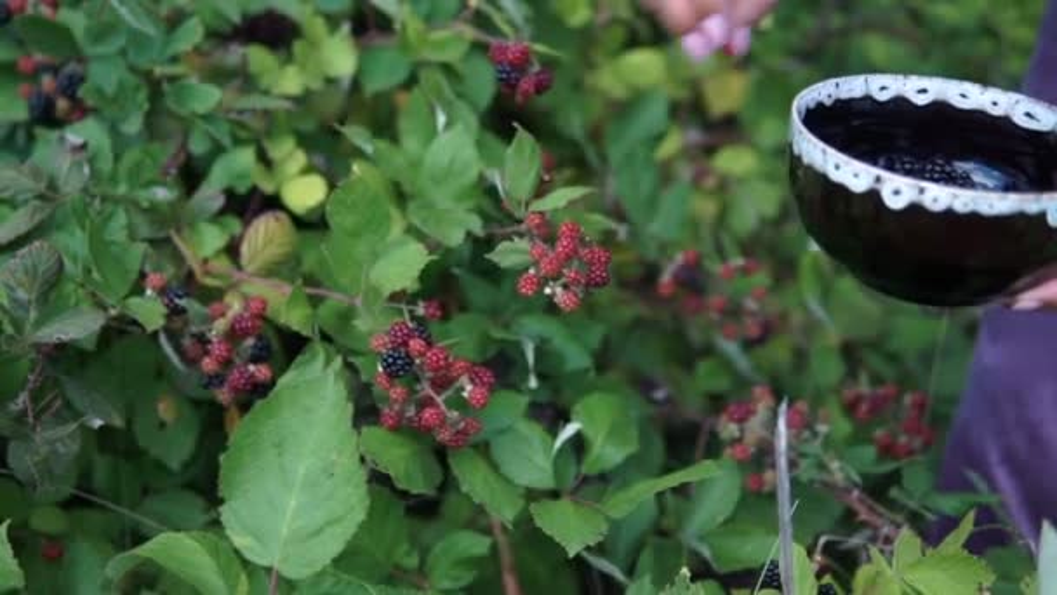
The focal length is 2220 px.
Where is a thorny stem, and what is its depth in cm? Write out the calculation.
Location: (254, 279)
Opposite edges: (169, 237), (358, 305)
Apparent size = √((358 - 169)² + (305 - 237)²) = 201 px
Physical size ≈ 9.1 cm
Distance = focal length × physical size / apparent size = 2220 × 9.1 / 201 = 100.5 cm
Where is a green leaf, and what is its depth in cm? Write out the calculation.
Location: (296, 470)
Opposite edges: (279, 571), (317, 343)
Apparent size = √((317 - 279)² + (571 - 343)²) = 231 px
Physical size ≈ 8.9 cm
Distance = focal length × physical size / apparent size = 2220 × 8.9 / 231 = 85.5 cm
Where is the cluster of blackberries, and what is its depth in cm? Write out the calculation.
Location: (428, 383)
Opposite edges: (383, 333), (473, 435)
Apparent size = √((473 - 383)² + (435 - 333)²) = 136 px
Physical size ≈ 5.7 cm
Distance = focal length × physical size / apparent size = 2220 × 5.7 / 136 = 93.0 cm
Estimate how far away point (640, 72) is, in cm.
126.4
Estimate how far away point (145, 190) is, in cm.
100.7
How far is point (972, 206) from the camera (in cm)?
82.0
